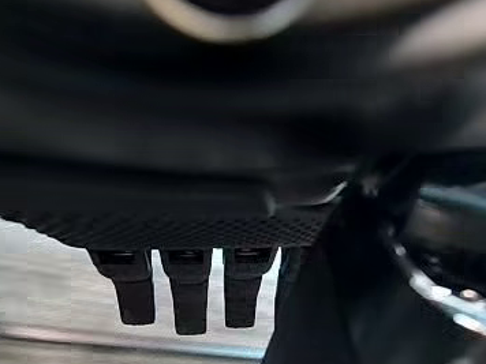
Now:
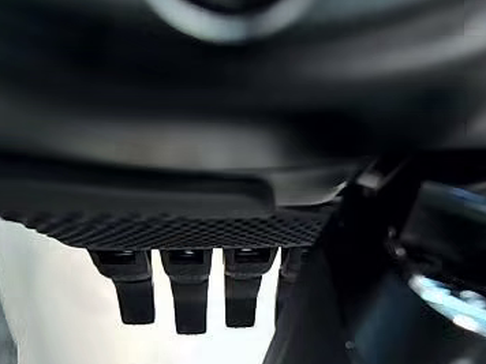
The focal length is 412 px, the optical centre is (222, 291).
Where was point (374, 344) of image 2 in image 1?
on the gripper
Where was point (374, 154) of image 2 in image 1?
on the gripper
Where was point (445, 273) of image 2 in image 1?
on the gripper
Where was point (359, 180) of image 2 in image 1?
on the gripper
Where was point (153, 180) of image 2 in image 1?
on the gripper
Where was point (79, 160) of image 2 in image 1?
on the gripper
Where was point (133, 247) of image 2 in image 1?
on the gripper
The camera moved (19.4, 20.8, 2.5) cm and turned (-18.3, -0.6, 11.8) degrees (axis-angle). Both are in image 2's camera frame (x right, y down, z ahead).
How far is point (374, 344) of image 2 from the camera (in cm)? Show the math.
Same point in image 1: it moves with the camera, so can't triangulate
Depth ≈ 6.5 cm
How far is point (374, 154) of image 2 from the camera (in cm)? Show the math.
Same point in image 1: it moves with the camera, so can't triangulate
Depth ≈ 5.8 cm
